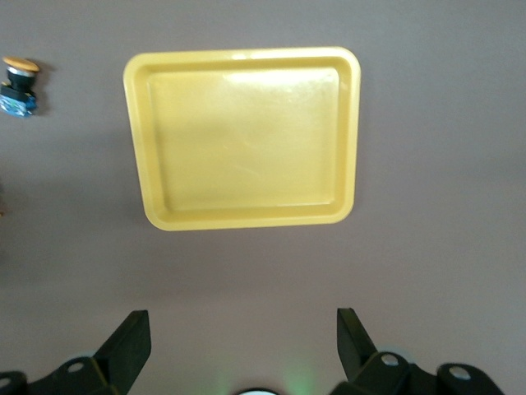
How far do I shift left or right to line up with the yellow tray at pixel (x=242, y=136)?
20 mm to the left or so.
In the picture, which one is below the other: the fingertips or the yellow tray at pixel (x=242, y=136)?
In the picture, the fingertips are below the yellow tray at pixel (x=242, y=136).
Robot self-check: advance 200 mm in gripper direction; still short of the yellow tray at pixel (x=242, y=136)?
Yes.
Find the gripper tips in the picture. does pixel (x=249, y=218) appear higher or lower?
In the picture, pixel (x=249, y=218) appears higher than the gripper tips.
